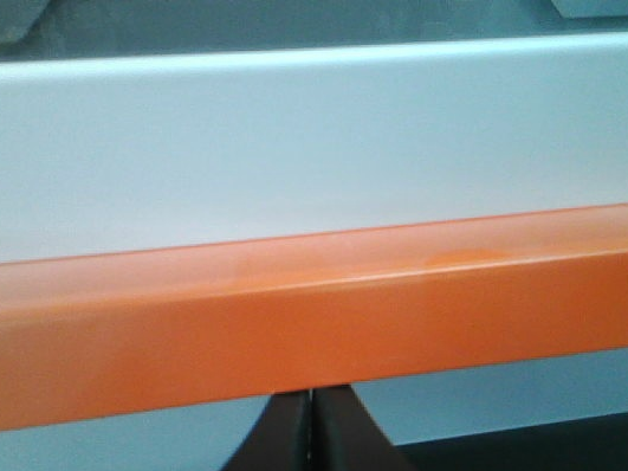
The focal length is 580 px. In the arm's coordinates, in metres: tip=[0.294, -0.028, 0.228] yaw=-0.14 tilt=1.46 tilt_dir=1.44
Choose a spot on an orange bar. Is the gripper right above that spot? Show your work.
Orange bar: at (300, 343)
Where the gripper would land: (312, 403)
Error right in the image ≈ -0.002 m
Error up in the image ≈ -0.008 m, ignoring height (the point only appears above the landing spot because of the viewpoint)
Image right, in the arm's axes = (cos(yaw), sin(yaw)) = (cos(-0.14), sin(-0.14)) = (0.990, -0.140)
Image up, in the arm's axes = (-sin(yaw), cos(yaw)) = (0.140, 0.990)
Move = error right × image right + error up × image up = -0.002 × (0.990, -0.140) + (-0.008) × (0.140, 0.990) = (-0.003, -0.008) m
Target = tip + move = (0.294, -0.028) + (-0.003, -0.008) = (0.291, -0.036) m
Distance to move = √((-0.003)² + (-0.008)²) = 0.009 m
Lined up (within 0.02 m)? 0.009 < 0.02, so yes
